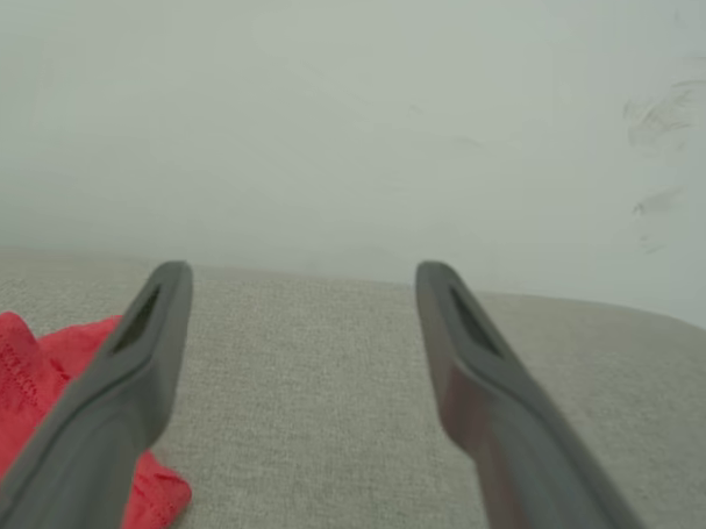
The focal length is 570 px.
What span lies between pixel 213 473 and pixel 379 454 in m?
0.079

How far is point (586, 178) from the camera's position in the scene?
59.6 cm

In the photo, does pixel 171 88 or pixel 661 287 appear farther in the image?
pixel 661 287

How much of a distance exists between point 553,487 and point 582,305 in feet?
1.415

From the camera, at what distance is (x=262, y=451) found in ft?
0.869

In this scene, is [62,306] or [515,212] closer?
[62,306]

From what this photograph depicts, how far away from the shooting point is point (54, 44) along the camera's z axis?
0.523 metres

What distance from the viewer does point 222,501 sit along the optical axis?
0.238 metres

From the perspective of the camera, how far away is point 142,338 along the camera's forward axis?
0.087 meters

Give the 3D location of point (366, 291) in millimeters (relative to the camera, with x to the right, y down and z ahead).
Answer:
(9, 20, 430)

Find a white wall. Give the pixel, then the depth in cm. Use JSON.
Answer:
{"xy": [299, 8], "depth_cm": 51.4}

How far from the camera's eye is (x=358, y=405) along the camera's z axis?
30.3 cm

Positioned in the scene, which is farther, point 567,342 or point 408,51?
point 408,51

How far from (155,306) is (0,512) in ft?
0.131

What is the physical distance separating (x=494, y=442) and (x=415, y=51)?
0.513 metres

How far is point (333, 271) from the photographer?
64.4 centimetres

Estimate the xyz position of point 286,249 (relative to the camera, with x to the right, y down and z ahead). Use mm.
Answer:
(-76, -18, 631)

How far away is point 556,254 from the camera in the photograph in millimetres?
637
